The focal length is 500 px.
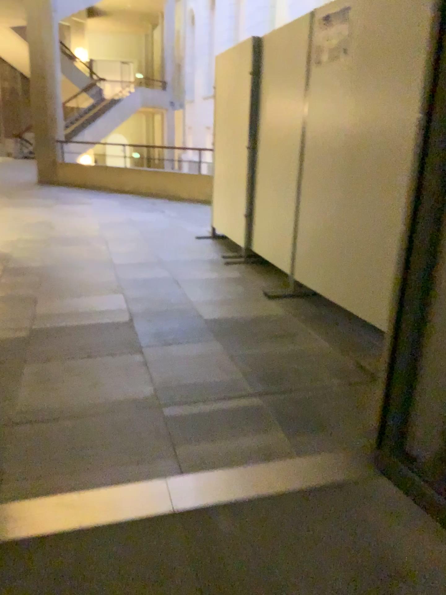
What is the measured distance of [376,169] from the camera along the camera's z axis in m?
2.70

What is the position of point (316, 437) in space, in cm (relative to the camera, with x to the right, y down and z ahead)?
(37, 58, 198)

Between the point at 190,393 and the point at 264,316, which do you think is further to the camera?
the point at 264,316

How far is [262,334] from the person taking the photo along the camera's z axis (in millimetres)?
3018

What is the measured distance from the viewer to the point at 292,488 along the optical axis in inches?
66.7

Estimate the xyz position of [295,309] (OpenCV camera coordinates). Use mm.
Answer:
(512, 127, 3502)

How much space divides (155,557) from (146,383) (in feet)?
3.40

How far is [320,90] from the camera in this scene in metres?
3.21

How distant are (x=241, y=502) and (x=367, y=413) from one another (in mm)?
782

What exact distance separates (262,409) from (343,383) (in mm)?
490

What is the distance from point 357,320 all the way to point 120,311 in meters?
1.54

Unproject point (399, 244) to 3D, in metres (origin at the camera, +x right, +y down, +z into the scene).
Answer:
(0.65, -0.17, 1.82)

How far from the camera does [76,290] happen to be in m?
3.72

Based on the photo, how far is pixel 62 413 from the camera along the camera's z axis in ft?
6.89

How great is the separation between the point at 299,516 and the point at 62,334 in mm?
1852

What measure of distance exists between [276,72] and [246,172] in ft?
3.22

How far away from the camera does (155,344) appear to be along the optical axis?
9.28 feet

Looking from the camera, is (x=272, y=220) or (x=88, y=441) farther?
(x=272, y=220)

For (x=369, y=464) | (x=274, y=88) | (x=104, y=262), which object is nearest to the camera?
(x=369, y=464)

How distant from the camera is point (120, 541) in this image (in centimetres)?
144

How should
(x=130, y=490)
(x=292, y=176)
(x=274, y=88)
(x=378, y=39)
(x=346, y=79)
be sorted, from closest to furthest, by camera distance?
(x=130, y=490) < (x=378, y=39) < (x=346, y=79) < (x=292, y=176) < (x=274, y=88)

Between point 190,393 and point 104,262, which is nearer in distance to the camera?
point 190,393

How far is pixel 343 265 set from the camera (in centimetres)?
309
